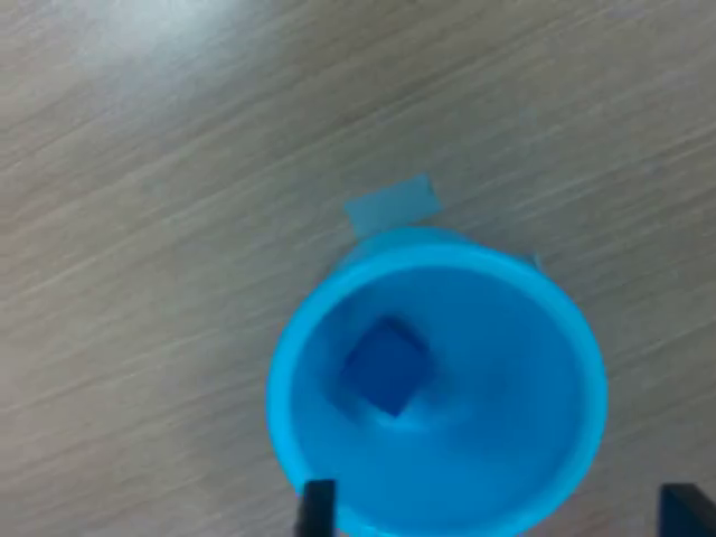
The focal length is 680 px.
Between the spot at (468, 100) and the cup at pixel (293, 349), the greater distance from the camera belongs to the spot at (468, 100).
From the lens, the spot at (710, 49) is about 0.25 m away.
Looking through the camera, the spot at (536, 17) is about 0.24 m away.
The spot at (412, 228) has a depth from the camera of 0.26 m.
The camera is separated from the spot at (209, 34) by 0.25 m.
